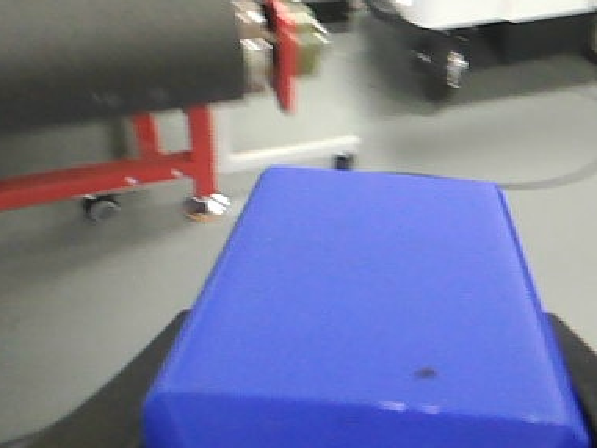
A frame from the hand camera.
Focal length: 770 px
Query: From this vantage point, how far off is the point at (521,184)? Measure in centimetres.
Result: The point at (521,184) is at a depth of 164.6 centimetres.
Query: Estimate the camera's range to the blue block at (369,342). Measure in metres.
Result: Relative to the camera, the blue block at (369,342) sits at a depth of 0.094 metres.
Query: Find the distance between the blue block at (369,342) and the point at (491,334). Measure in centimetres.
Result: The actual distance between the blue block at (369,342) and the point at (491,334) is close to 1.6 centimetres.
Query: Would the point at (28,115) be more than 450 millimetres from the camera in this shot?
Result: yes
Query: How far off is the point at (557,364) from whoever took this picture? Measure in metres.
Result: In camera coordinates, the point at (557,364) has a depth of 0.093 metres.
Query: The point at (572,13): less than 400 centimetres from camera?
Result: yes
